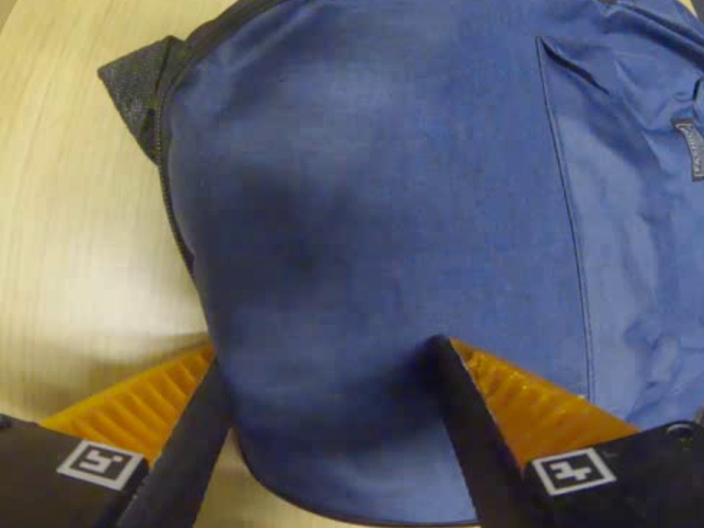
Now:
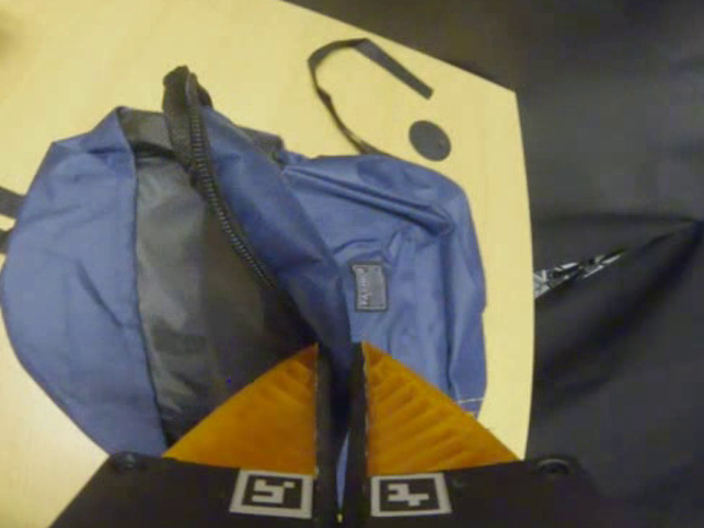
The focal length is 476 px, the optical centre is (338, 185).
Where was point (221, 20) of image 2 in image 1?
out of view
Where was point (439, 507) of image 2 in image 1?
on the gripper
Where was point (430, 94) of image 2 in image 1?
out of view
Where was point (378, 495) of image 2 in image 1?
on the gripper
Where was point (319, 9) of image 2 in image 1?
out of view
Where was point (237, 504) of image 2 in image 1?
on the gripper
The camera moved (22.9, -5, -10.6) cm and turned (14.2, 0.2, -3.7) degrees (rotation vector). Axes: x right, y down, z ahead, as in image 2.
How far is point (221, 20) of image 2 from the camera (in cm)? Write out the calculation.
In image 1: out of view, so can't triangulate
Estimated depth: about 52.9 cm
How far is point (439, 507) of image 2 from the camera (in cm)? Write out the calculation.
In image 1: it moves with the camera, so can't triangulate
Estimated depth: about 6.1 cm
